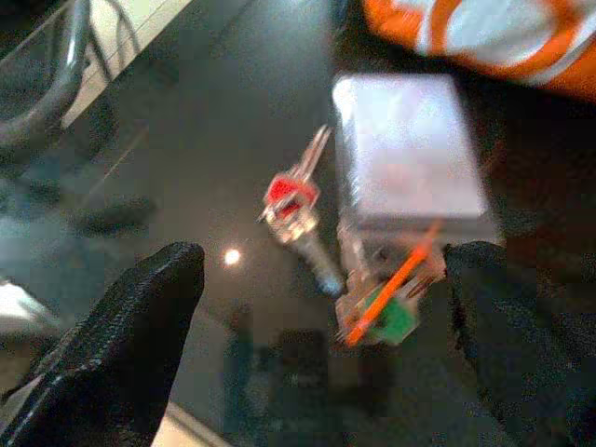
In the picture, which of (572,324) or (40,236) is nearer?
(572,324)

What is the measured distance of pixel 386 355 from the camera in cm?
14.3

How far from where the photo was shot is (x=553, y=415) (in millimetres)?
62

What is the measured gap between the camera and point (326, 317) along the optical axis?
150 millimetres

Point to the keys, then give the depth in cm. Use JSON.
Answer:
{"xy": [292, 203], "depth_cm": 16.5}

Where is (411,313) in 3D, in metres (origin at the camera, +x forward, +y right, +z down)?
(0.145, 0.044, 0.036)

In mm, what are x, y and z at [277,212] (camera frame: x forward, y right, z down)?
(162, -9, -3)

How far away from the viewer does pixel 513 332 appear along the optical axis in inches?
2.79

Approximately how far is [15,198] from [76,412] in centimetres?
16.0

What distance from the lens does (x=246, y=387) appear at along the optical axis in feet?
0.472

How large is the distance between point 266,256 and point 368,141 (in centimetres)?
6.6

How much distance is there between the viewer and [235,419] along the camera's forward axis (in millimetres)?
141

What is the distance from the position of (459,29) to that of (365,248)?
101 millimetres

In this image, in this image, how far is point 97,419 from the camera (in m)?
0.058

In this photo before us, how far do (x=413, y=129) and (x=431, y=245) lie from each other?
5.3 centimetres

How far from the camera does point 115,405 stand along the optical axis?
6.1cm

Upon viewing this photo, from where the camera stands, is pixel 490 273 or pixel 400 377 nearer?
pixel 490 273

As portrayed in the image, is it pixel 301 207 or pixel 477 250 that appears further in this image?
pixel 301 207
